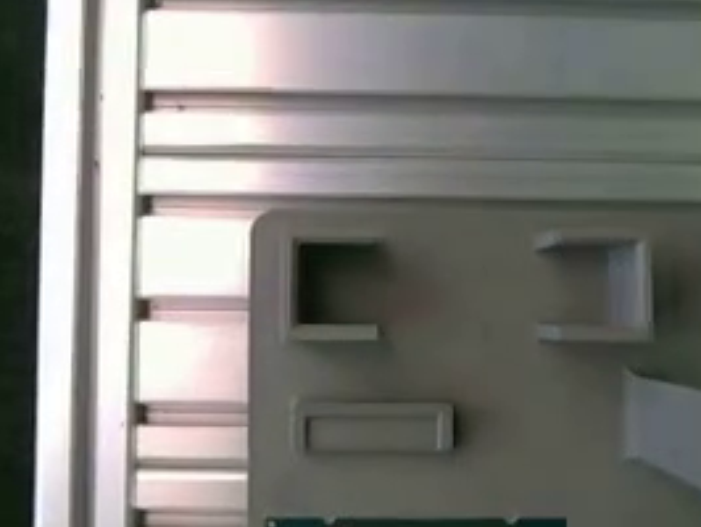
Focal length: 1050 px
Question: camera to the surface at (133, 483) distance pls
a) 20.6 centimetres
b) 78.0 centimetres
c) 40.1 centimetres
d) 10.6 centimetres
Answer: c

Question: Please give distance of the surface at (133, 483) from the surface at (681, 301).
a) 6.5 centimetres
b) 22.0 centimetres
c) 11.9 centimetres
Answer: b

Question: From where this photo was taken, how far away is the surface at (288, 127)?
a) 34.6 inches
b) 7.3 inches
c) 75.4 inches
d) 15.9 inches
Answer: d

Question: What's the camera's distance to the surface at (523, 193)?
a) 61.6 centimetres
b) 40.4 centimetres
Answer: b

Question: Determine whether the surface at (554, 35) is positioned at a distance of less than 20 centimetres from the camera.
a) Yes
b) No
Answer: b

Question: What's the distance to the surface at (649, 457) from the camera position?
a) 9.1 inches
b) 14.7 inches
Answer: b

